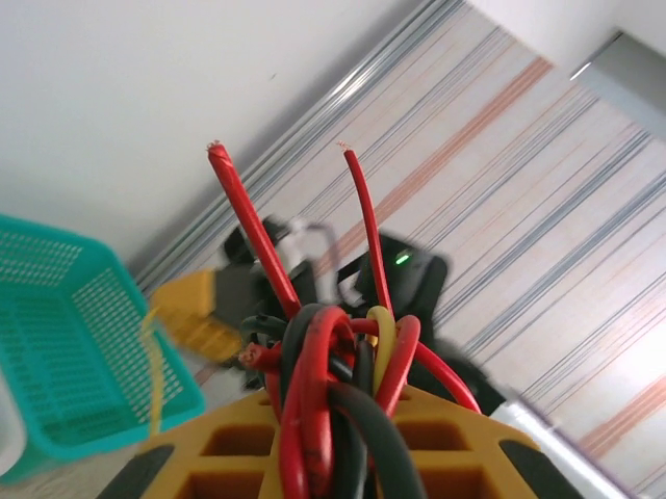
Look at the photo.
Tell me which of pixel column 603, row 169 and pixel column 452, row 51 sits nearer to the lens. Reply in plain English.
It's pixel column 603, row 169.
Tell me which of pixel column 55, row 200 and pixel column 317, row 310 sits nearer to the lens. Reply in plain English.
It's pixel column 317, row 310.
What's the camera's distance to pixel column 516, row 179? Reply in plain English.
75.0cm, roughly.
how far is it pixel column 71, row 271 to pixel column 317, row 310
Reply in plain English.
It's about 73.3cm.
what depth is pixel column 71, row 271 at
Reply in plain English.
Around 67.0cm.
